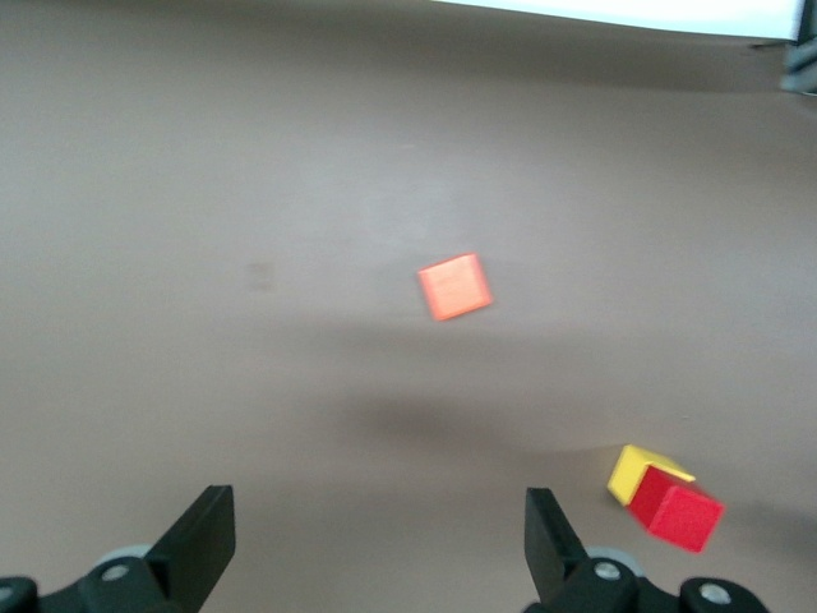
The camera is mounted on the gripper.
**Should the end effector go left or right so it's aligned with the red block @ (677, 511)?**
It's right for the red block @ (677, 511).

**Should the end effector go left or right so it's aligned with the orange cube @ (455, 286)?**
It's right for the orange cube @ (455, 286).

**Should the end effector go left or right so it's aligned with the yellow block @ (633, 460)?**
It's right for the yellow block @ (633, 460).

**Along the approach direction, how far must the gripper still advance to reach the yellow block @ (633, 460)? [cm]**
31.5 centimetres along the approach axis.

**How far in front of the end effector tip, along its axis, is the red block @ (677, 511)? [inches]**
9.6 inches or so.

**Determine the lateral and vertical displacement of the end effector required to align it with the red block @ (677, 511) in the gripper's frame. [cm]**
It's 23.6 centimetres right and 13.0 centimetres down.

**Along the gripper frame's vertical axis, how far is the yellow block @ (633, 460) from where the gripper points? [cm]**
Shift 11.3 centimetres down.

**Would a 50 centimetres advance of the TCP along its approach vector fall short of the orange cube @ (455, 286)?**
nope

